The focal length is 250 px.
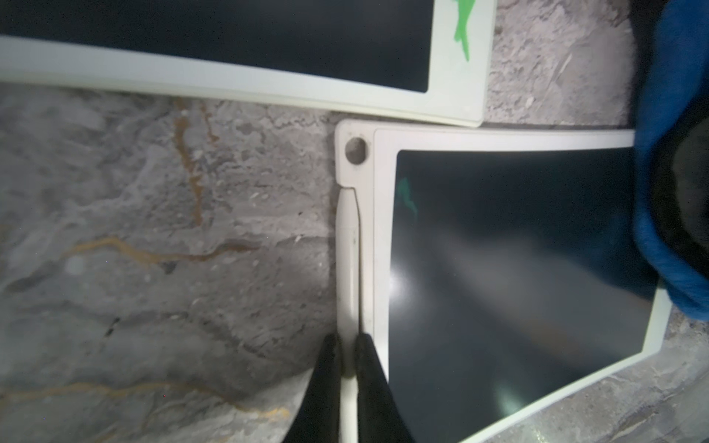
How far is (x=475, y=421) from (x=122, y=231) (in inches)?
6.69

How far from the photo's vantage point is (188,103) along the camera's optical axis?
63 mm

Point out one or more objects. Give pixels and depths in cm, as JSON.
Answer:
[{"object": "tablet", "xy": [517, 268], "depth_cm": 11.3}]

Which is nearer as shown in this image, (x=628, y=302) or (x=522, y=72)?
(x=522, y=72)

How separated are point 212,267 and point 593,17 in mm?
170

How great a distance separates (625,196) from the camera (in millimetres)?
128

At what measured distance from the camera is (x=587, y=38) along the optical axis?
0.104 metres

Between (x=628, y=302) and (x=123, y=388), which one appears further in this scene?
(x=628, y=302)

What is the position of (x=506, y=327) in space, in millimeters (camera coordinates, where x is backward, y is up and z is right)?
(-119, -52, 75)

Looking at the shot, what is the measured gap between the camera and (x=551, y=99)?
4.09 inches

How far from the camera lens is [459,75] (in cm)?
8.5

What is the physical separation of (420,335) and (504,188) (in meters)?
0.066

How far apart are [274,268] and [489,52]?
0.100 m

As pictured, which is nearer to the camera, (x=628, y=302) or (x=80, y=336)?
(x=80, y=336)

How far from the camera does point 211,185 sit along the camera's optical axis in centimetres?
6.8

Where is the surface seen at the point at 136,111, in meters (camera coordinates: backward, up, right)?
(-0.060, 0.023, -0.052)

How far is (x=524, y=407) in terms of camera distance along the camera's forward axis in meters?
0.140

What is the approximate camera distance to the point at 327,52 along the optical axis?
0.226 ft
